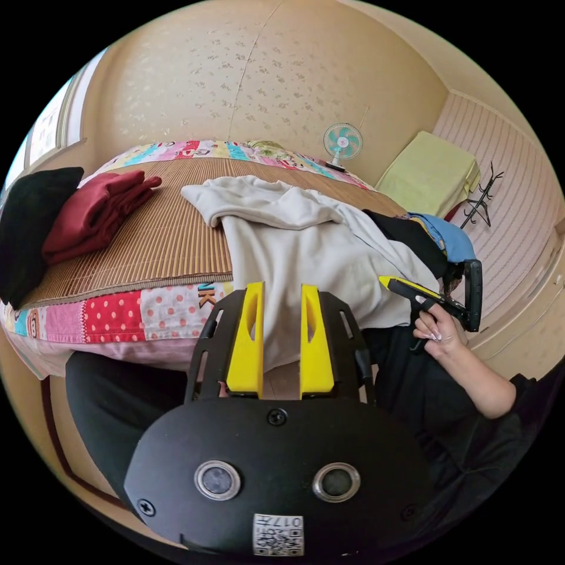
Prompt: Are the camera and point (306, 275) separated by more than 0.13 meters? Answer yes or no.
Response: Yes

